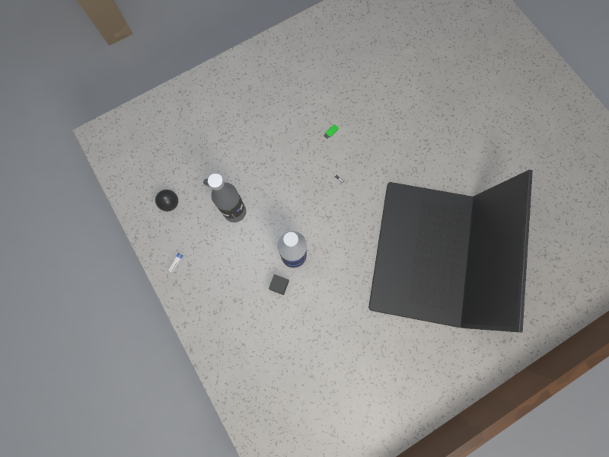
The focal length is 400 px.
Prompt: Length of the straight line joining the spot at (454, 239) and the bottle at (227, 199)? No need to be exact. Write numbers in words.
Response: Fifty-seven centimetres.

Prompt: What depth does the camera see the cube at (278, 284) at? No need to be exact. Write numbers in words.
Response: Ninety-seven centimetres.

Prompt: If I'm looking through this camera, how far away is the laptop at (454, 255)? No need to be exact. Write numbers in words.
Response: One hundred one centimetres.

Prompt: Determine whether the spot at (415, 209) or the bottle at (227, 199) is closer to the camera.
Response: The bottle at (227, 199).

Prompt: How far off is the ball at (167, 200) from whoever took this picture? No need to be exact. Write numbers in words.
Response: One hundred one centimetres.

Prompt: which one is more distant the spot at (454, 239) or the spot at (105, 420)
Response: The spot at (105, 420).

